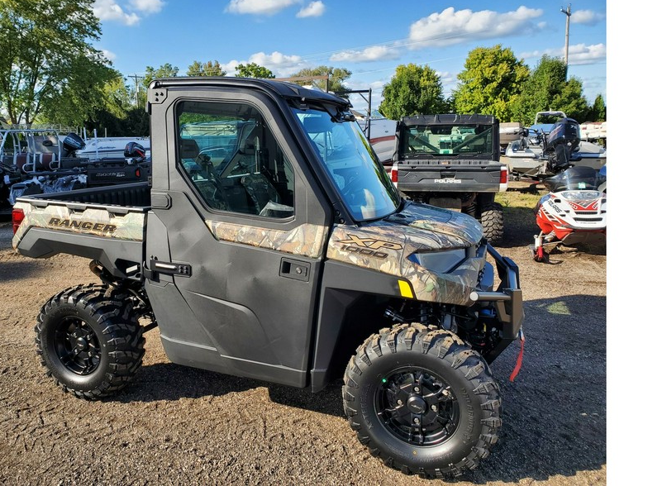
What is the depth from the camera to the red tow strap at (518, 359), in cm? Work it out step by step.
Opposite edges: (522, 330), (510, 382)
True span parallel to the image plane: about 33.4 cm
Apparent span = sqrt((522 - 510)^2 + (382 - 330)^2) = 53 px
Focal length: about 510 px
Distance = focal length * true span / apparent span = 510 * 33.4 / 53 = 321.4 cm
